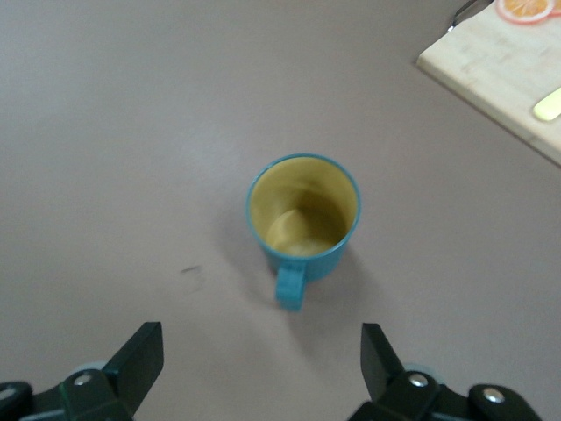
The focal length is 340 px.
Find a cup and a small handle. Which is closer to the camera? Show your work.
Cup: at (302, 203), depth ~ 33.2 cm
Small handle: at (291, 282), depth ~ 23.1 cm
Depths: 23.1 < 33.2
Closer to the camera: small handle
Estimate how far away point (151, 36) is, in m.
0.46
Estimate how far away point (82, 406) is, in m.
0.09
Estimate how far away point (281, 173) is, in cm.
27.1
